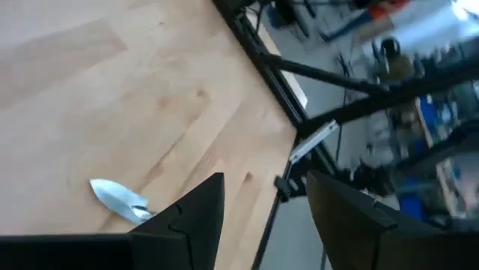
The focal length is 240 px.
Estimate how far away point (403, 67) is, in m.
4.066
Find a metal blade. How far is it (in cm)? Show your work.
Pixel: (122, 201)
Endpoints: (114, 211), (126, 188)
Span in pixels = sqrt((126 - 114)^2 + (211 - 188)^2) = 26 px
Real span: about 2.7 cm
Distance = focal length * real span / span in pixels = 240 * 2.7 / 26 = 24.9 cm
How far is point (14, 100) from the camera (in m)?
0.226
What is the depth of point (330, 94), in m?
3.778
